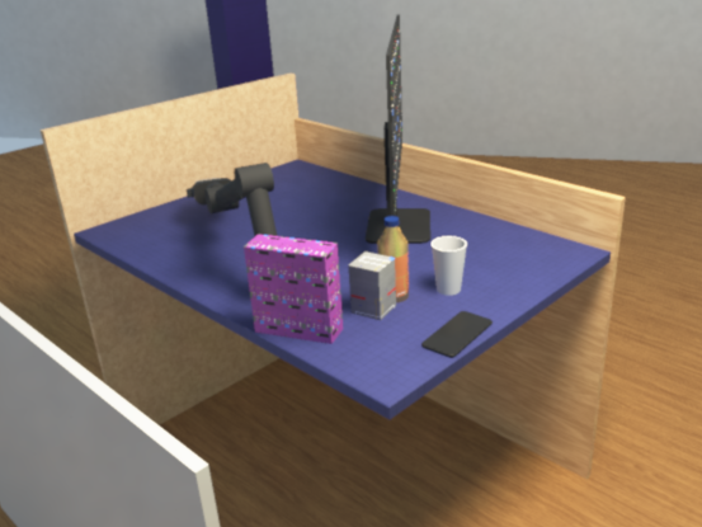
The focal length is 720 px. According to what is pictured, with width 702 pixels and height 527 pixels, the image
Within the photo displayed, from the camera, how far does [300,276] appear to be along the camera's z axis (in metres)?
1.398

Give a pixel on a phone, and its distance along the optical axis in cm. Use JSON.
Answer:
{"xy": [457, 334], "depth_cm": 143.3}

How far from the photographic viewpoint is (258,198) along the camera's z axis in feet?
5.077

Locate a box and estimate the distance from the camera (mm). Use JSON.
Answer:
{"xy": [295, 287], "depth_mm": 1414}

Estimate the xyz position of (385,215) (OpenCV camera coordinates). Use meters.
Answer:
(0.095, -0.134, 2.000)

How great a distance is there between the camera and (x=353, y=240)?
1.884m

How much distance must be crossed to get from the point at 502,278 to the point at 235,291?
0.612 m

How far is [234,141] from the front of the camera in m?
2.309

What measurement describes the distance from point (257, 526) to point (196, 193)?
0.918 metres

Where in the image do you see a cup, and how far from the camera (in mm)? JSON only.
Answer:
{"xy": [448, 263], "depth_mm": 1551}

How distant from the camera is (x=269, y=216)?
156.1cm

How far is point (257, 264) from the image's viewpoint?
1.423m

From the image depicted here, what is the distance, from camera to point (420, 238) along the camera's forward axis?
1852mm

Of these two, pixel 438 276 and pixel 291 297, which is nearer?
pixel 291 297

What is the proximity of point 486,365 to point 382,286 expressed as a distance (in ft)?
2.723

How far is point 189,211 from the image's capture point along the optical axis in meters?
2.126

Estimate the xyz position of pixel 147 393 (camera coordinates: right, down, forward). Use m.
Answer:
(-0.647, 0.414, 2.352)

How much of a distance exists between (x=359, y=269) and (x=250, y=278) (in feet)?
0.724
